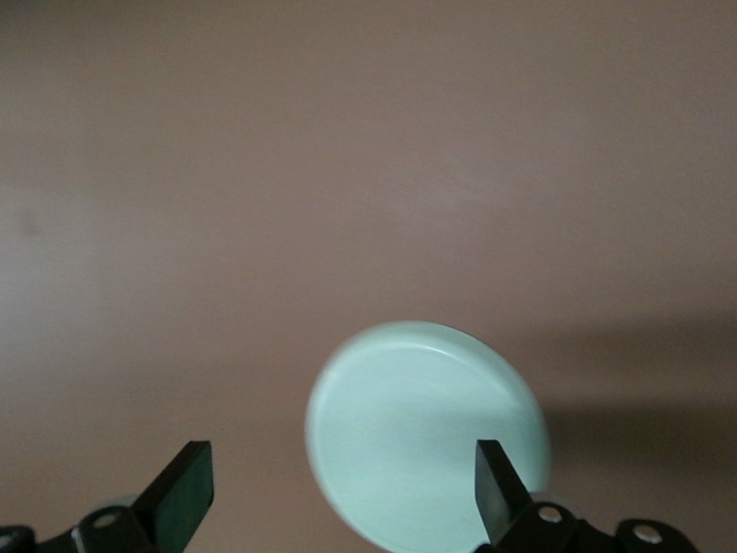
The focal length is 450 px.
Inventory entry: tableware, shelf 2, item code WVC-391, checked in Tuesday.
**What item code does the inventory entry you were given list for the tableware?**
The item code listed is WVC-391.

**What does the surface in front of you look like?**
It is a plain, smooth, brownish surface with a slight sheen.

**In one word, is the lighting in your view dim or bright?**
Dim

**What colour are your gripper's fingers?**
The gripper's fingers are black.

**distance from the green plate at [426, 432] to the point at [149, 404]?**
28.5 centimeters.

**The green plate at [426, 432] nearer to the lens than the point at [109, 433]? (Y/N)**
Y.

